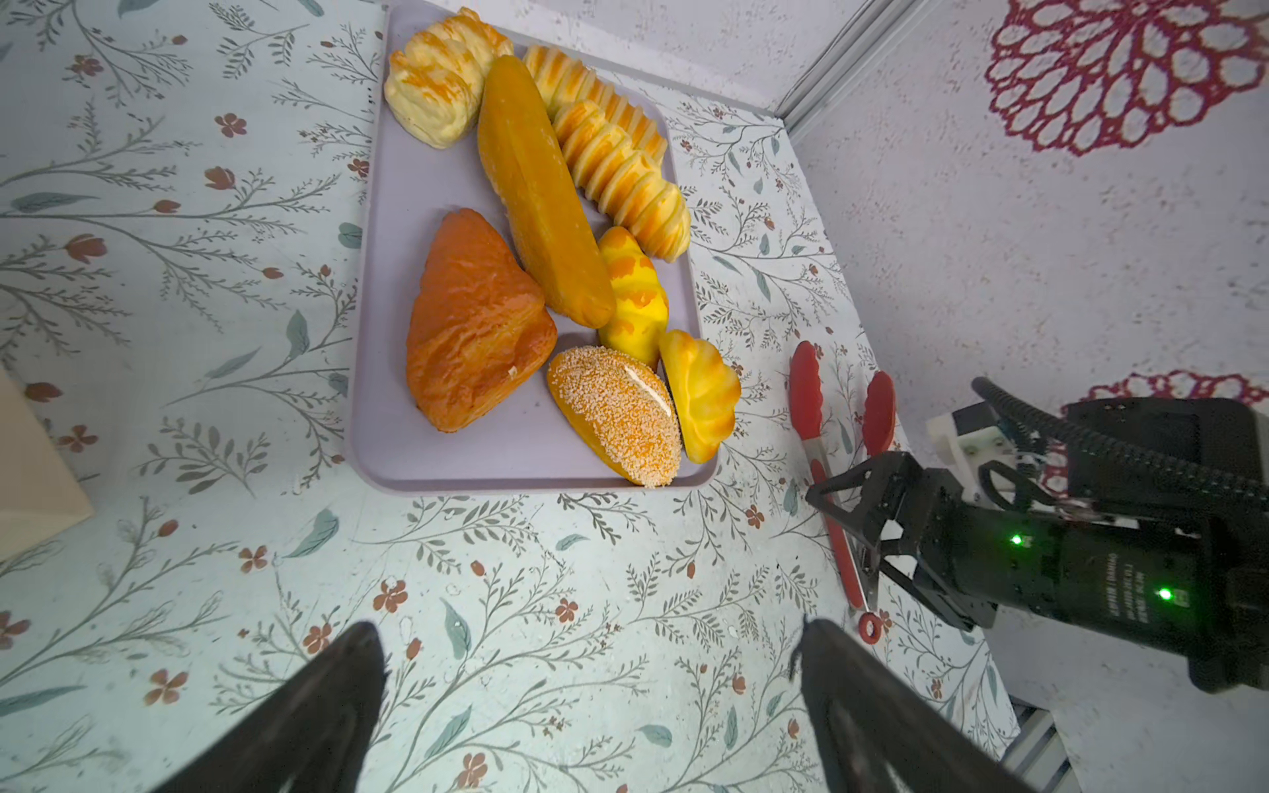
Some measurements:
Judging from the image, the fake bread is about 19.0 centimetres long.
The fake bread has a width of 5.1 centimetres.
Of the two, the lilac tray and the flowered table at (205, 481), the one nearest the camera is the flowered table.
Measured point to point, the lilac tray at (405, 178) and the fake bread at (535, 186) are 9.9 centimetres apart.
